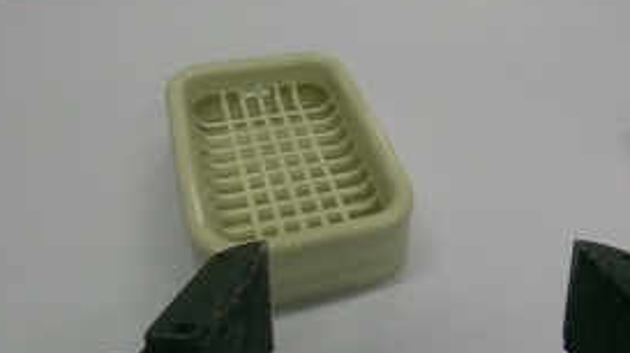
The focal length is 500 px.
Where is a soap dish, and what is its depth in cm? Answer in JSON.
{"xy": [289, 164], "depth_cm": 22.6}
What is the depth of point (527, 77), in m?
0.308
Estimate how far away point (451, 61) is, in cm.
31.4
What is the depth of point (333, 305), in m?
0.194
